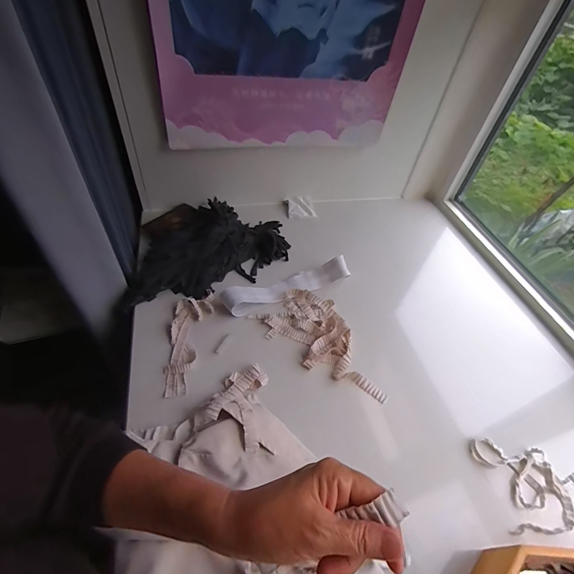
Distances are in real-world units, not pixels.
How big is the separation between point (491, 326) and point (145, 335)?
1229 mm

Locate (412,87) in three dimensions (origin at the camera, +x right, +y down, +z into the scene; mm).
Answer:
(292, -465, 759)

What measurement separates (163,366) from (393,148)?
781mm

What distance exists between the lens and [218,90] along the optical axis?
0.679 m

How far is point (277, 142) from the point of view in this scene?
777mm

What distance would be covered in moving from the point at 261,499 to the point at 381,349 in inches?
52.05

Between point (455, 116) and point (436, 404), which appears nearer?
point (455, 116)

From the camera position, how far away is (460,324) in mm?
1297

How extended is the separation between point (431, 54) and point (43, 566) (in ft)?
3.270

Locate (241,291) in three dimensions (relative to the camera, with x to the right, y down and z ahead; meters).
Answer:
(-0.093, 0.010, 0.669)

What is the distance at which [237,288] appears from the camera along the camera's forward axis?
667 mm

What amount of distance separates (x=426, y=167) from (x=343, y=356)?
0.679 meters

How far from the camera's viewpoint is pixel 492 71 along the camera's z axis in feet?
2.644

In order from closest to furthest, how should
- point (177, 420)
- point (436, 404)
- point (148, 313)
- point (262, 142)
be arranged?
1. point (177, 420)
2. point (148, 313)
3. point (262, 142)
4. point (436, 404)

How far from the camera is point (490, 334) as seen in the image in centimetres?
125.2

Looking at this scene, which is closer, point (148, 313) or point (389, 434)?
point (148, 313)

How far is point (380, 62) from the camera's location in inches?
27.58

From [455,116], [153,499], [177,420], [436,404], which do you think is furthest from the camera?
[436,404]

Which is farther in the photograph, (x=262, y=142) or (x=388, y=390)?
(x=388, y=390)

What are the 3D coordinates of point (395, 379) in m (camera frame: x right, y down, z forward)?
(0.481, 0.410, 1.440)

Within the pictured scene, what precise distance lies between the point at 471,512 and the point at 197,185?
1418 millimetres

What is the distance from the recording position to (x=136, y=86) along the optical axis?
77.3 cm

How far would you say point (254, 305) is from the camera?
26.67 inches
